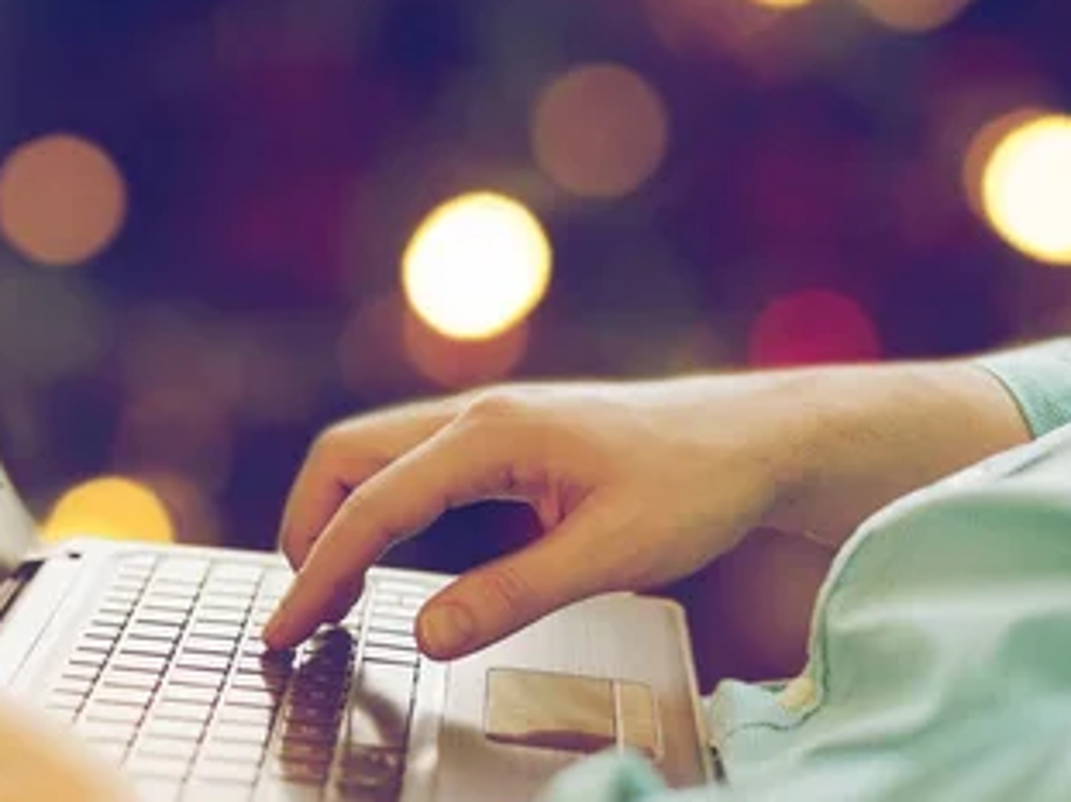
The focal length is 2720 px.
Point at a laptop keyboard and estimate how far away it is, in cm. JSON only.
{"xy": [246, 697], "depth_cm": 75.0}
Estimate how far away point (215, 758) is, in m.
0.712
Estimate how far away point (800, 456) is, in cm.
79.3
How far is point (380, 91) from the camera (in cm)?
100.9
